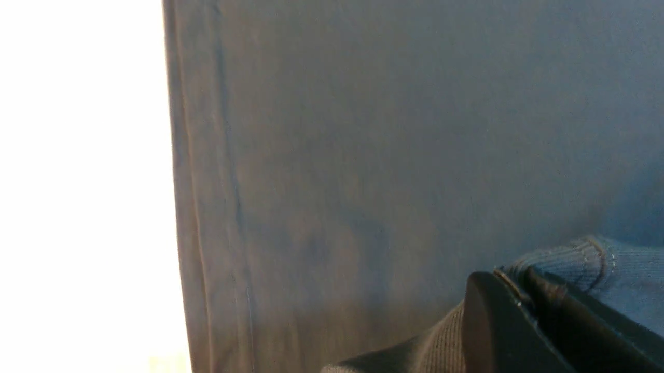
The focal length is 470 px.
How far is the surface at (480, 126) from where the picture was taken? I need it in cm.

26.7cm

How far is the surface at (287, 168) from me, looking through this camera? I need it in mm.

250mm

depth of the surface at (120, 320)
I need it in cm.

23.0cm

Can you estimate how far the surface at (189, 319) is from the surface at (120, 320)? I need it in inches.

1.3in

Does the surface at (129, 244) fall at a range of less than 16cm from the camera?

no

